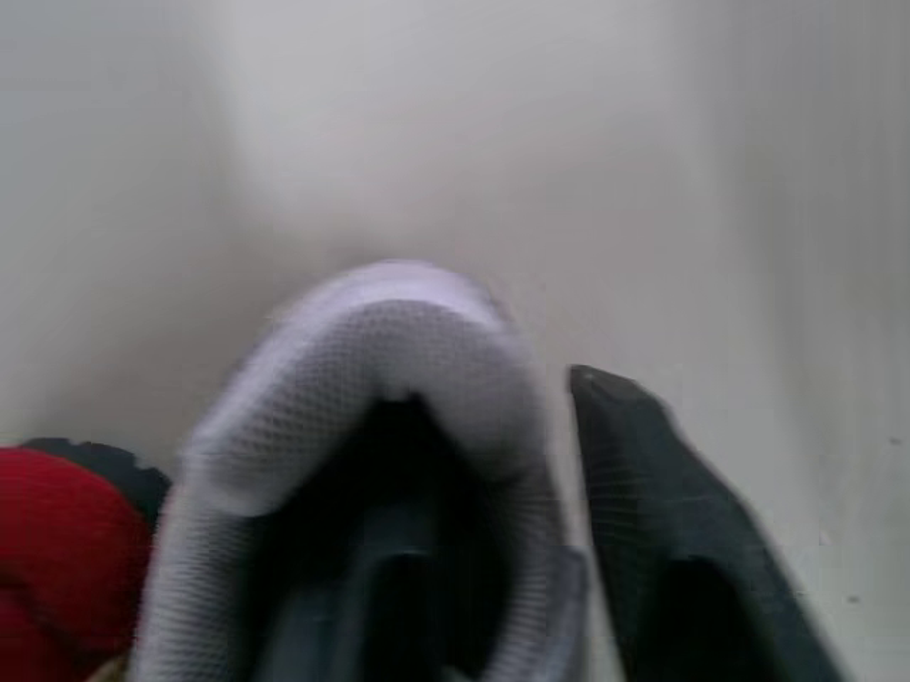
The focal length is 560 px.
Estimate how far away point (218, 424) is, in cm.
6.2
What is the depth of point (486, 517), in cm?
6.9
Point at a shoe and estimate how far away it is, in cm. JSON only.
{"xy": [361, 524], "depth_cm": 5.8}
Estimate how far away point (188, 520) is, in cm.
6.2
